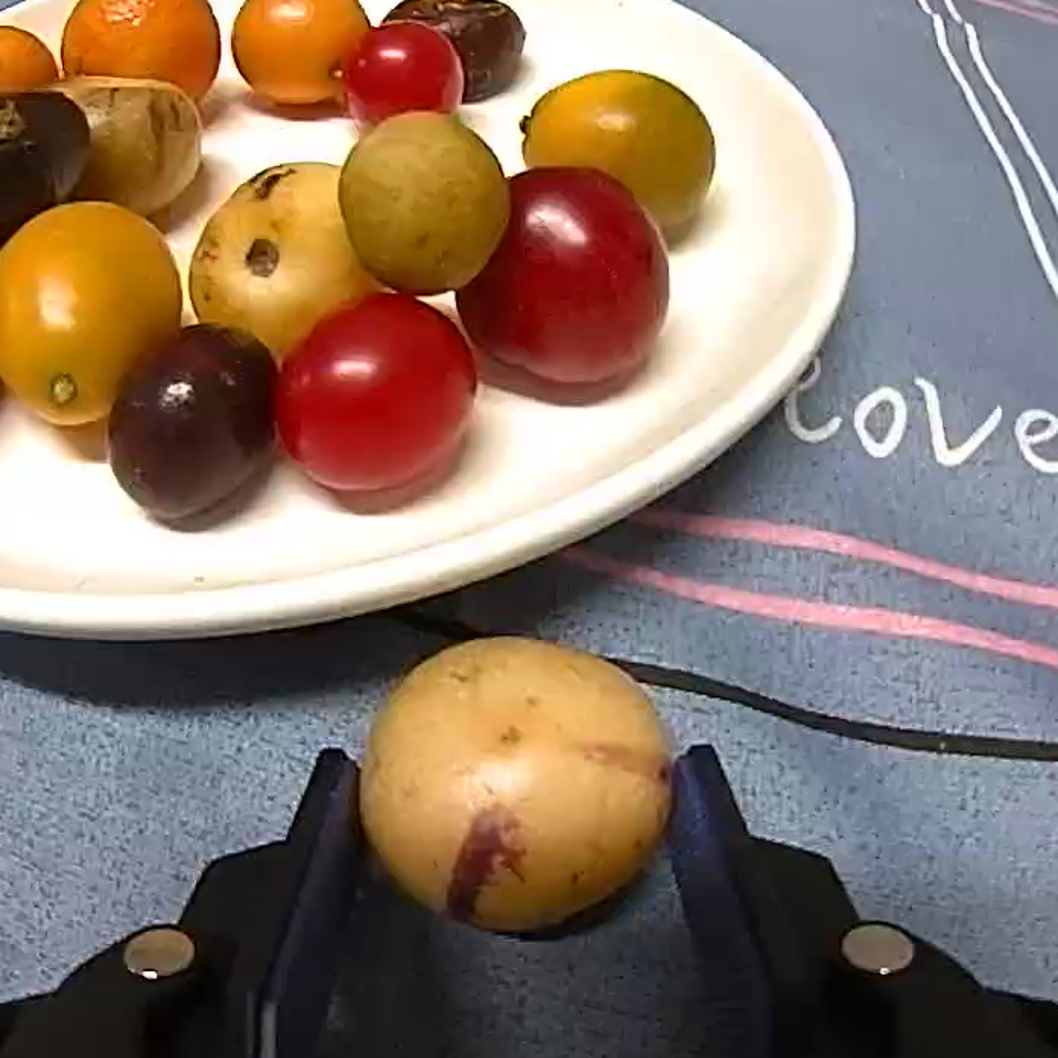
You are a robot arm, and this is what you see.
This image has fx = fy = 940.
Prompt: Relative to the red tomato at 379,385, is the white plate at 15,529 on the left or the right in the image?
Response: left

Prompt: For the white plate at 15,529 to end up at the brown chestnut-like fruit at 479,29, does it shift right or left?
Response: right

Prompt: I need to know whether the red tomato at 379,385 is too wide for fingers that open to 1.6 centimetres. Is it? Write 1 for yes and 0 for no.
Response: 1

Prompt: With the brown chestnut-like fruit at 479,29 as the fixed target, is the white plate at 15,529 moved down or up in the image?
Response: up

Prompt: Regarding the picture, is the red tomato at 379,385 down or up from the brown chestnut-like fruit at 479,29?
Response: down

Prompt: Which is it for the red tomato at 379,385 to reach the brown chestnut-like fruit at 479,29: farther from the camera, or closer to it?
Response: farther

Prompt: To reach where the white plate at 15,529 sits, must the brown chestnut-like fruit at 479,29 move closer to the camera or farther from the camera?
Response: closer

